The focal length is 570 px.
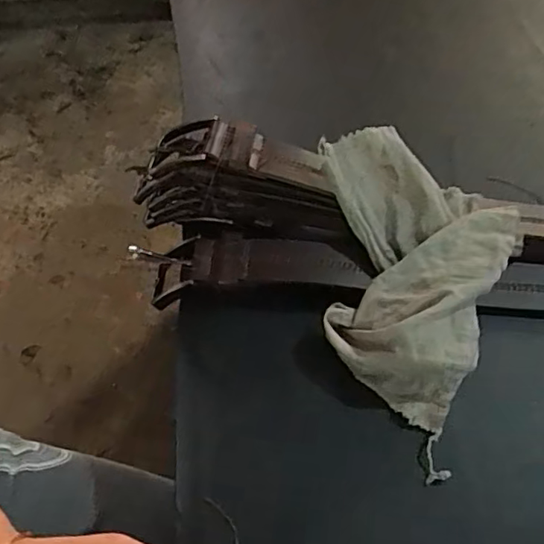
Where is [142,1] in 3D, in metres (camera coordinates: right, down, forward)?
(-0.460, -0.961, 2.034)

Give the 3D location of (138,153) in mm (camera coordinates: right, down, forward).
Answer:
(-396, -354, 1703)

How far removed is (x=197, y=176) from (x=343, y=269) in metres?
0.12

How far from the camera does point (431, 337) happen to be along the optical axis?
34.1 cm

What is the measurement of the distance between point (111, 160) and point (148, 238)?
0.35m

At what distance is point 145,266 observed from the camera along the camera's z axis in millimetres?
1423

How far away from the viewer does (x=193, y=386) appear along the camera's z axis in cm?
37.6

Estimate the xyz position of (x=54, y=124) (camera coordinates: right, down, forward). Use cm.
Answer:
(-69.0, -46.8, 181.7)

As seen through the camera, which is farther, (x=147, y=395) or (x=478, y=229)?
(x=147, y=395)

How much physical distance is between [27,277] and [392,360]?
126.7 centimetres

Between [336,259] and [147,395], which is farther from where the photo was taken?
[147,395]

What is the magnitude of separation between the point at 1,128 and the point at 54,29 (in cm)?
49.4

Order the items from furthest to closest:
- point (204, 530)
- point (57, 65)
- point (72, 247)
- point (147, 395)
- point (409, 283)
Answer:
point (57, 65) → point (72, 247) → point (147, 395) → point (409, 283) → point (204, 530)

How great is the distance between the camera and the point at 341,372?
372mm

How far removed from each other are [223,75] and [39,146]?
1.12 m

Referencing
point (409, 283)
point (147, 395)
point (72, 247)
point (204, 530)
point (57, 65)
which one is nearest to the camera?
point (204, 530)

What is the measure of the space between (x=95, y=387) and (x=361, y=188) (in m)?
1.00

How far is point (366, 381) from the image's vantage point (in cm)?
37.1

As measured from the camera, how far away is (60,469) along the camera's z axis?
1.418ft

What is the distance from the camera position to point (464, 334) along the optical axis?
1.156 ft

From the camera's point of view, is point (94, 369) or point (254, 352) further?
point (94, 369)

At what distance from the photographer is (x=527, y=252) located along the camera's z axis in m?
0.41

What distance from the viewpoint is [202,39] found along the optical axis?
765mm
